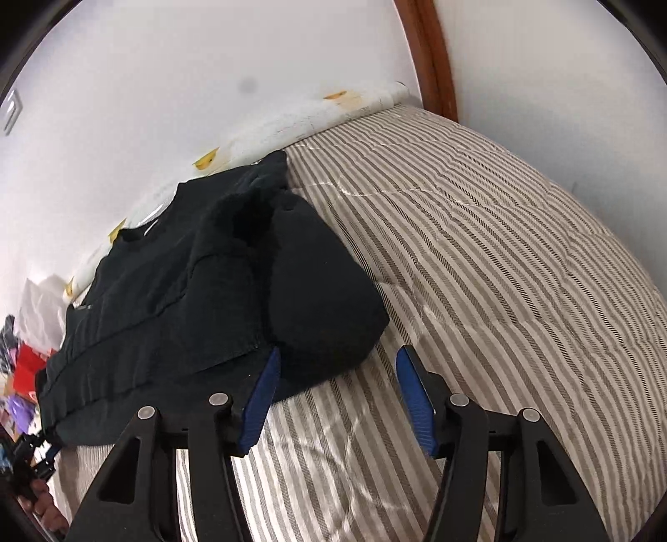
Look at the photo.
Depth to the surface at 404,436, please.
Roughly 11.6 cm.

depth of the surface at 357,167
Close to 26.5 cm.

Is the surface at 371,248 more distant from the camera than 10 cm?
yes

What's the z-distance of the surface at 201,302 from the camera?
Depth: 14.2 cm.

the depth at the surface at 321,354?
About 13.1 cm from the camera.

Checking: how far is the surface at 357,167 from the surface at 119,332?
Around 32.6 cm, point to point.

